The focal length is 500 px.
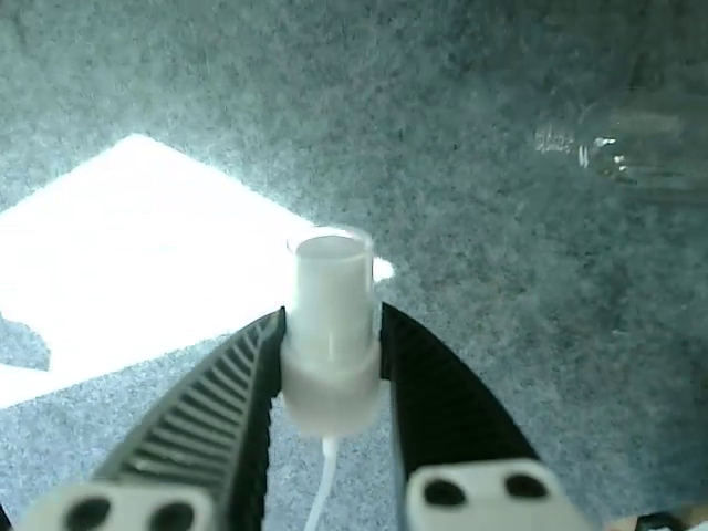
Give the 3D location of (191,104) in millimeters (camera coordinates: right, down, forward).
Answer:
(-94, -97, 294)

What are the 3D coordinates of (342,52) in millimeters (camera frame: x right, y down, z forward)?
(-5, -115, 265)

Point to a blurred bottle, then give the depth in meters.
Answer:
(636, 145), 0.237 meters

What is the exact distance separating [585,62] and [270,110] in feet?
0.534

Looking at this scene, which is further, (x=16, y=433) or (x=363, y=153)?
(x=16, y=433)

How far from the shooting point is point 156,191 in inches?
12.21

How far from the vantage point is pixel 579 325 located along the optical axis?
259 mm

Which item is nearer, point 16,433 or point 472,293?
point 472,293

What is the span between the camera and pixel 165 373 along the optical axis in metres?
0.333

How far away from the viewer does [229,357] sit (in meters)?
0.113

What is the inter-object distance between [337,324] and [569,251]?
0.179m

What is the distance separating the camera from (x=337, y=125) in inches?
10.74

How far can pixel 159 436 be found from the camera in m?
0.089

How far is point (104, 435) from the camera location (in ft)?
1.176

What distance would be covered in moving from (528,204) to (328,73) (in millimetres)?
126

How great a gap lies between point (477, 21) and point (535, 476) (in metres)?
0.229

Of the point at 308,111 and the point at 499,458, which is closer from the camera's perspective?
the point at 499,458

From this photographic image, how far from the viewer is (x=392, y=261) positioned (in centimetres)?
27.8
